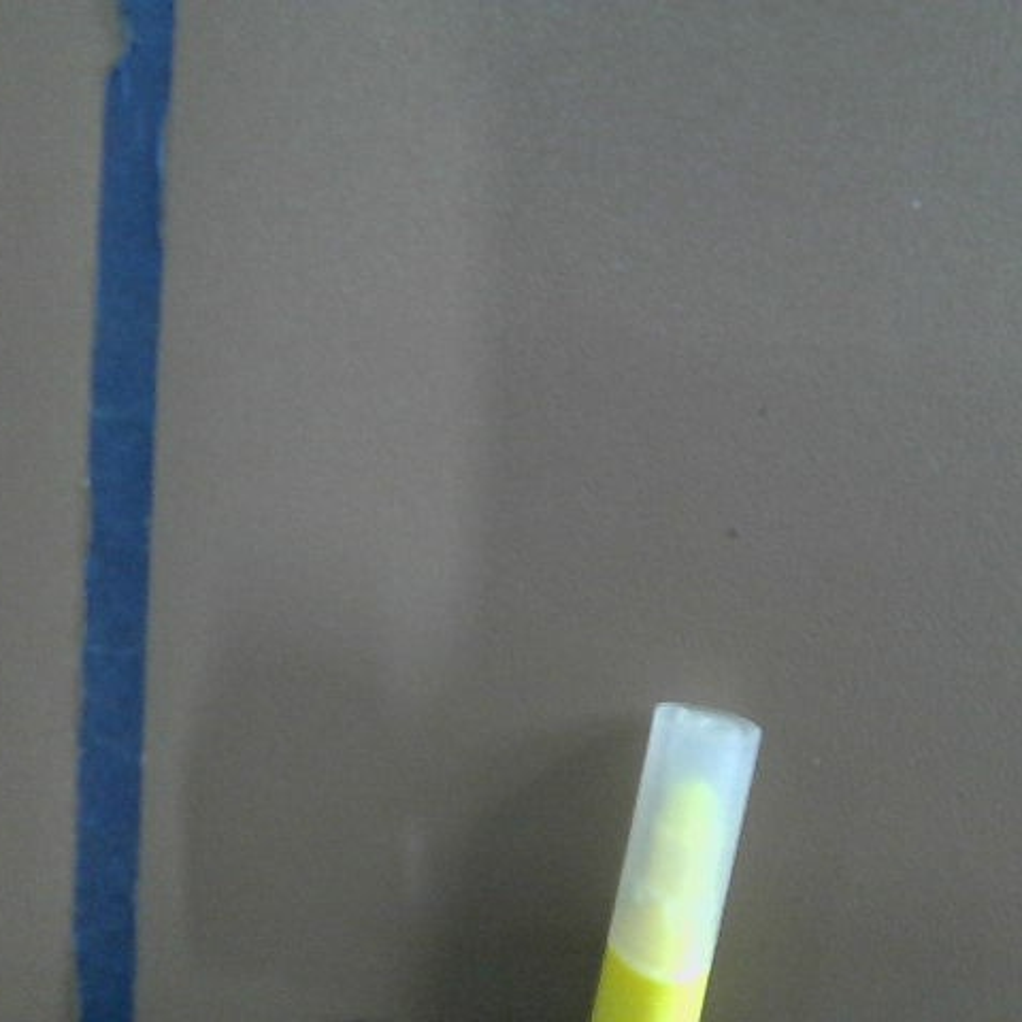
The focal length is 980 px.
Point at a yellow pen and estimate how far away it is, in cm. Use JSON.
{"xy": [701, 750], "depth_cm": 14.4}
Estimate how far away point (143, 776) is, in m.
0.153
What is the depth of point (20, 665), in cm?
15.2
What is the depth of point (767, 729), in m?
0.152
